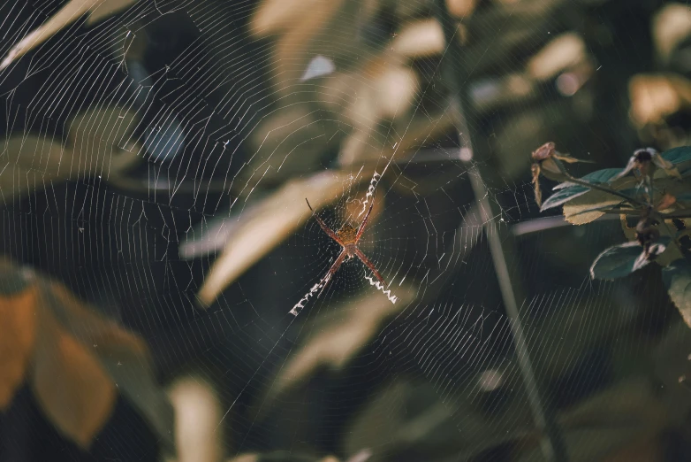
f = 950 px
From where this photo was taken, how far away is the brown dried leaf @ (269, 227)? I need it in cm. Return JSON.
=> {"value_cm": 44.0}
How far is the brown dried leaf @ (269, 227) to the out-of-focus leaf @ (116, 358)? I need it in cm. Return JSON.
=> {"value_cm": 9.4}
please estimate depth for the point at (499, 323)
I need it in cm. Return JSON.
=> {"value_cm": 44.2}
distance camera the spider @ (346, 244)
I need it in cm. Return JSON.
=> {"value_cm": 45.3}
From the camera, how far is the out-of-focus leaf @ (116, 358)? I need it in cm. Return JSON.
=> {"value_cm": 43.8}
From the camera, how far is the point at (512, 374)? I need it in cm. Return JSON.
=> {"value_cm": 44.1}
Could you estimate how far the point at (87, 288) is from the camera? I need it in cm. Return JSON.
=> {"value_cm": 43.9}
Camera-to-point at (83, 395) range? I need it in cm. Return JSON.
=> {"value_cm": 43.9}
